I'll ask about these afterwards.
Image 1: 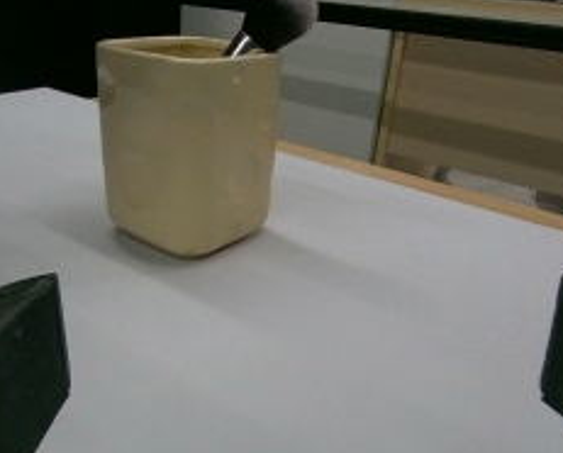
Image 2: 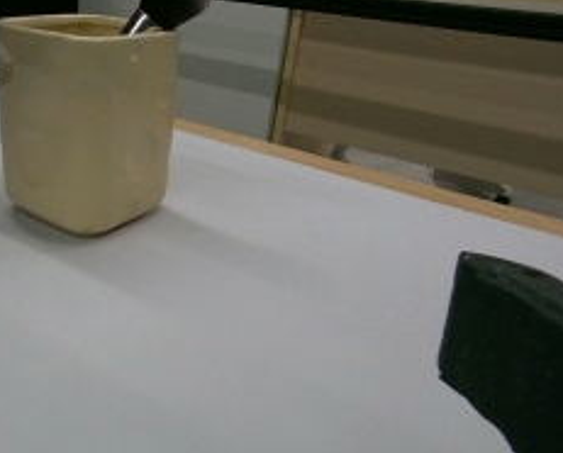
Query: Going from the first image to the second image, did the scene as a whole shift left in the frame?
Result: yes
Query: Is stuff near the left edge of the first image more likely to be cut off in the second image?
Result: yes
